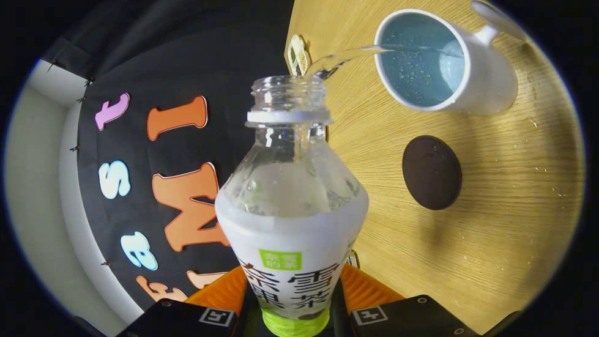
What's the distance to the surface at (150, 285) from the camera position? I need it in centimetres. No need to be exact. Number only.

61

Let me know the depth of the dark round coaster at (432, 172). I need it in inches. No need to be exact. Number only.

8

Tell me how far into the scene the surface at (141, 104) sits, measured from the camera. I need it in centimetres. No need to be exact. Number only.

71

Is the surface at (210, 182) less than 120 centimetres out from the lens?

yes

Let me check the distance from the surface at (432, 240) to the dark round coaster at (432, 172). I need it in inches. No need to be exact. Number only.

4

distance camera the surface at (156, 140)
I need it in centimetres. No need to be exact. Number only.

70

